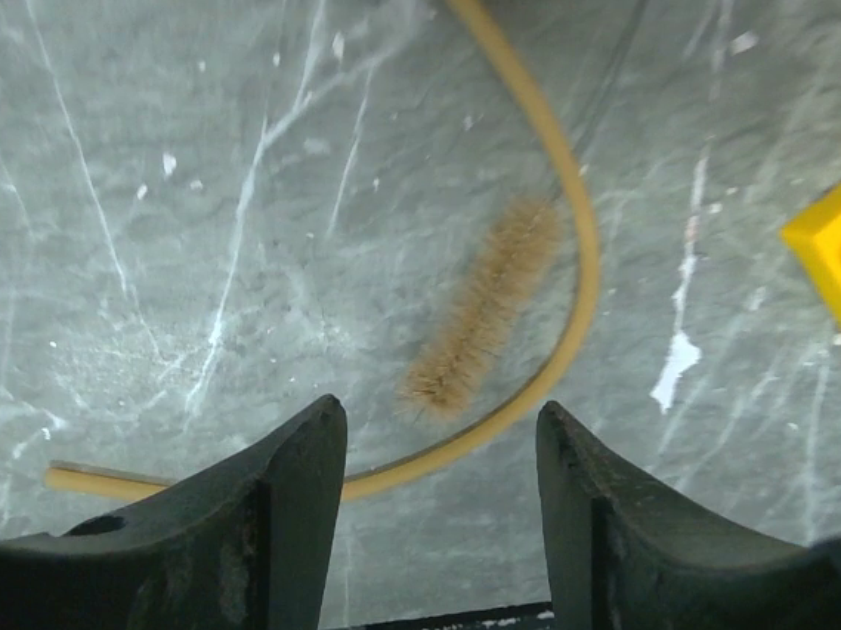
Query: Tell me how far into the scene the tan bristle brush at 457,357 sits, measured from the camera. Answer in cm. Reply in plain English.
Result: The distance between the lens and the tan bristle brush at 457,357 is 25.4 cm.
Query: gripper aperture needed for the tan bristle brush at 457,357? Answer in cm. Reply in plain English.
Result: The tan bristle brush at 457,357 is roughly 2.6 cm across.
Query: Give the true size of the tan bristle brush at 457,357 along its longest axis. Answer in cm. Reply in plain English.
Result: The span of the tan bristle brush at 457,357 along its longest direction is 9.5 cm.
